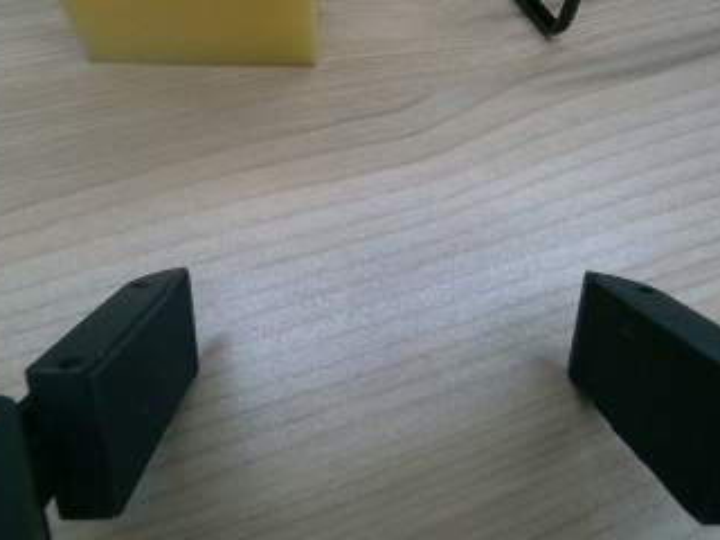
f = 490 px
camera-to-point at (19, 322) distance = 4.1 inches
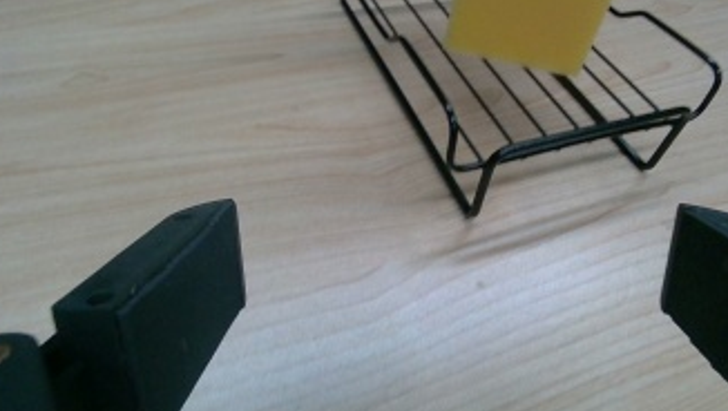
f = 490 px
camera-to-point at (686, 298) distance = 3.2 inches
